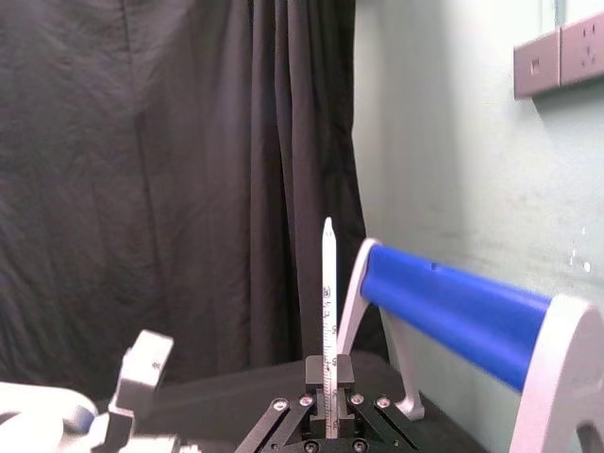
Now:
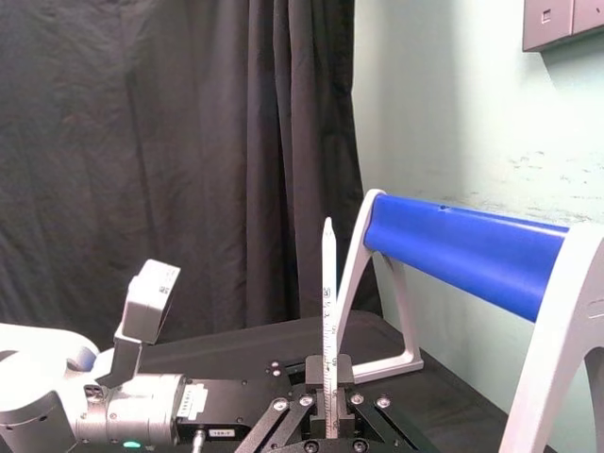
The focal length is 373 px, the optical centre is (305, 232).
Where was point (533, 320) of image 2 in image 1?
[520, 390]
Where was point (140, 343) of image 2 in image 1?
[132, 417]
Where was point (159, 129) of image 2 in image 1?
[166, 168]
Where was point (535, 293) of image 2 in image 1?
[521, 363]
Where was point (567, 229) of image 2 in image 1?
[549, 301]
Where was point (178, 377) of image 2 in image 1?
[173, 438]
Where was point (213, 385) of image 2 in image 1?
[208, 446]
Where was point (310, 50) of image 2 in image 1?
[310, 94]
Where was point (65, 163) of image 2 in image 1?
[75, 201]
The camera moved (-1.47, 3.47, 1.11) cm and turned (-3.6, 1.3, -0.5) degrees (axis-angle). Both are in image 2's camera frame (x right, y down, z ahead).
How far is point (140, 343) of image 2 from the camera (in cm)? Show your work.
Match in image 1: (132, 417)
Lens distortion: small
With the camera's turn undone = (132, 417) rotated by (3.6, -1.3, 0.5) degrees = (125, 389)
Parallax in y = 389 - 343 = 46 px
Pixels from centre = 389 - 232 = 157 px
Depth = (focal length * move down - pixels from centre * move ahead) / parallax = (373 * 3.47 - 157 * 1.11) / 46 = (1294.31 - 174.27) / 46 = 1120.04 / 46 = 24.3 cm
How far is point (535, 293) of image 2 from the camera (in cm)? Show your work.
Match in image 1: (521, 363)
Lens distortion: small
With the camera's turn undone = (521, 363) rotated by (3.6, -1.3, 0.5) degrees = (505, 338)
Parallax in y = 338 - 293 = 45 px
Pixels from centre = 338 - 232 = 106 px
Depth = (focal length * move down - pixels from centre * move ahead) / parallax = (373 * 3.47 - 106 * 1.11) / 45 = (1294.31 - 117.66) / 45 = 1176.65 / 45 = 26.1 cm
